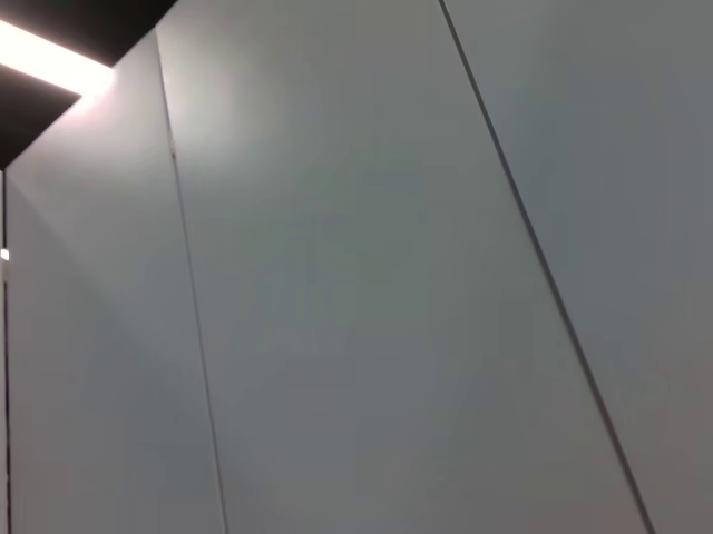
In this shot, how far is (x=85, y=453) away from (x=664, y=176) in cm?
77.5

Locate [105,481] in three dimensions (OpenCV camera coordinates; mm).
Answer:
(-322, 265, 848)

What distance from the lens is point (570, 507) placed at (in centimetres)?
46.4

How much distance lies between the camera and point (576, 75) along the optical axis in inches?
19.73

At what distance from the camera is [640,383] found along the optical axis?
1.453 feet

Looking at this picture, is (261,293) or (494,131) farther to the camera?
(261,293)

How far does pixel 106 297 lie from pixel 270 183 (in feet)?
1.11

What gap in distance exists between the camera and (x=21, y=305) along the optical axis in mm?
1081

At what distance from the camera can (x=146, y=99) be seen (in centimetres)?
91.1

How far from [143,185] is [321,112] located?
32.4 cm

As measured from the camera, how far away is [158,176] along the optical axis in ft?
2.83

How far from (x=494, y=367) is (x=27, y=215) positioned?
90.3cm

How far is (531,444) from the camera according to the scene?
48.6 centimetres

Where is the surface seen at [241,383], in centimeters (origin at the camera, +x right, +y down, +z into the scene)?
(-12.8, 12.0, 70.4)

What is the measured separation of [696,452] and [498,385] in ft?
0.46

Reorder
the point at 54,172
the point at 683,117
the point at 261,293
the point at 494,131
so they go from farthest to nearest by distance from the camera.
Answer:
the point at 54,172
the point at 261,293
the point at 494,131
the point at 683,117

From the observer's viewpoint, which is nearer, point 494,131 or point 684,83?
point 684,83

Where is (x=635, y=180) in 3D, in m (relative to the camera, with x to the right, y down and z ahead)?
(0.184, -0.060, 0.462)

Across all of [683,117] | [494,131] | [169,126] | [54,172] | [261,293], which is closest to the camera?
[683,117]

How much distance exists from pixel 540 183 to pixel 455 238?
0.273 feet

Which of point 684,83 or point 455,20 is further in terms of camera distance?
point 455,20

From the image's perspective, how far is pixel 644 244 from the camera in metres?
0.45

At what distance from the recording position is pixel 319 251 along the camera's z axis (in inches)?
25.77
